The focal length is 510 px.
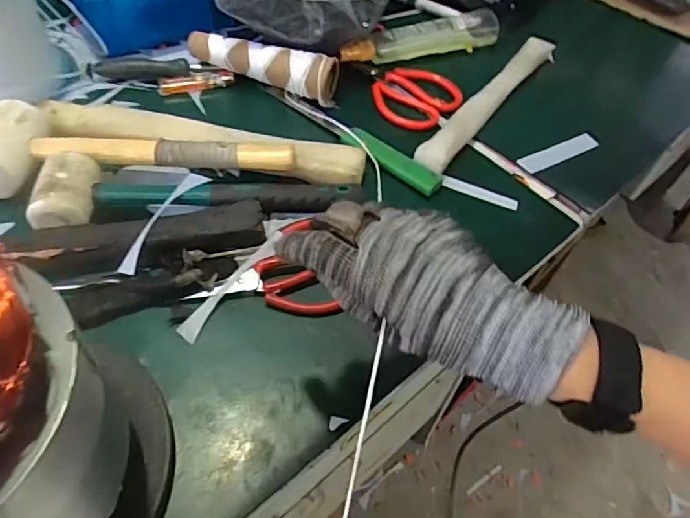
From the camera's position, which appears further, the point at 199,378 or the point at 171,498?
the point at 199,378

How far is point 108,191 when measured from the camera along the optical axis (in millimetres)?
451

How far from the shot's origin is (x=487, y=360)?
0.879ft

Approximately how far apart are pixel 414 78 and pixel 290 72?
0.146 metres

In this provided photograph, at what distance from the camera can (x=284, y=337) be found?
0.413 m

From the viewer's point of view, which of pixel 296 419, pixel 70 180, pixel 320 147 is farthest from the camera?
pixel 320 147

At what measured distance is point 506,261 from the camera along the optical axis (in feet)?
1.662

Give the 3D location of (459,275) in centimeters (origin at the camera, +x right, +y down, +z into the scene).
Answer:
(6.1, 0.9, 27.3)

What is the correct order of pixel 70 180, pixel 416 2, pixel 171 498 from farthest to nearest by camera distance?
pixel 416 2 → pixel 70 180 → pixel 171 498

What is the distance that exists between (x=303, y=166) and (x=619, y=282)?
3.903 feet

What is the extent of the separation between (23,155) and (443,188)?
0.392m

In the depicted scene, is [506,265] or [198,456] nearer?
[198,456]

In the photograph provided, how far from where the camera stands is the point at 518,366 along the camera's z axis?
26.5 centimetres

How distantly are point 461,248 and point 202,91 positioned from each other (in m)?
0.432

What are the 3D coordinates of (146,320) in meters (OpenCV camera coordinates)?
(-0.158, 0.049, 0.410)

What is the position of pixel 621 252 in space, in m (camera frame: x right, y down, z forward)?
(0.759, -0.019, 1.410)

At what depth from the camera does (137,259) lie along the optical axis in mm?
418

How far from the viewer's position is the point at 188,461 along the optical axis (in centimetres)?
35.5

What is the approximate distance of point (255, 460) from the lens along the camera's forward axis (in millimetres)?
359

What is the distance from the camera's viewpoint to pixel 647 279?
1.379 m

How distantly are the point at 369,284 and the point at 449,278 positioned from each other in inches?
1.68

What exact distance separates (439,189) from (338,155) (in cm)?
10.7
